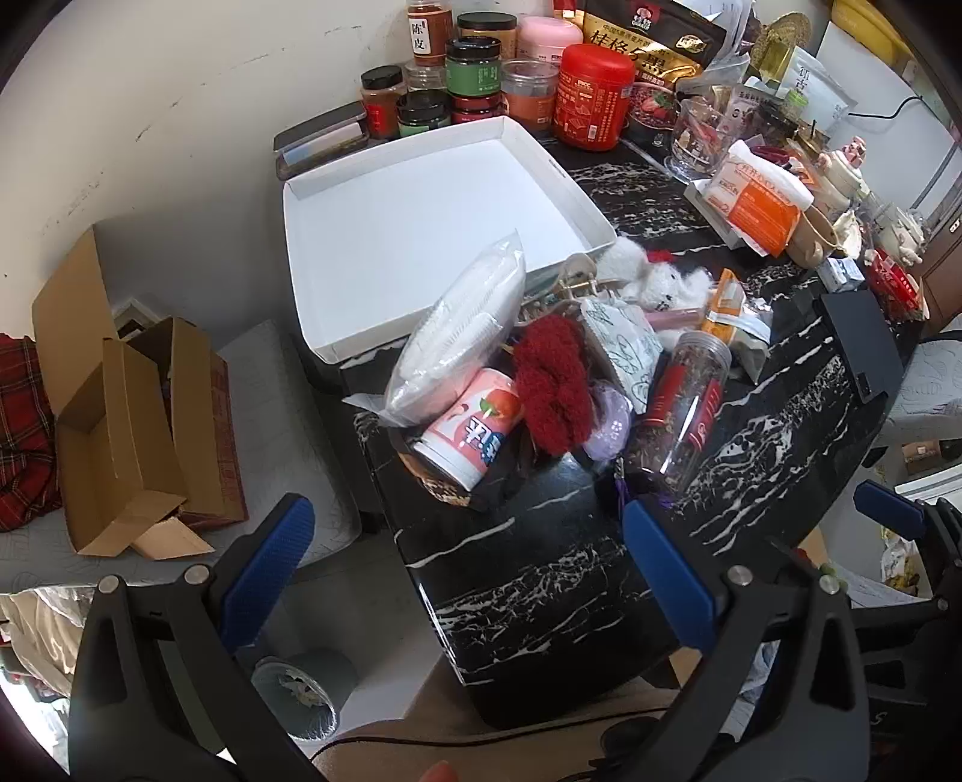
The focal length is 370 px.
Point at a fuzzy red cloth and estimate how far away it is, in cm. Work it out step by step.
Position in the image: (549, 370)
Edges: (542, 318), (562, 453)
Apparent span = √((562 - 542)² + (453 - 318)²) = 136 px
True span ≈ 9.7 cm
Distance = focal length × true span / apparent span = 370 × 9.7 / 136 = 26.4 cm
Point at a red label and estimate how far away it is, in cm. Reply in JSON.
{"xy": [696, 435], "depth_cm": 24.3}
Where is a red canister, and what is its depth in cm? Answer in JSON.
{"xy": [596, 80], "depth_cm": 32.5}
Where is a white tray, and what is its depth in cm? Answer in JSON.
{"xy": [385, 224], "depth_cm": 38.7}
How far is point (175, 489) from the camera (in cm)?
34.8
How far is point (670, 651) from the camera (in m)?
0.232
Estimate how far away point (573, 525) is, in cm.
27.9
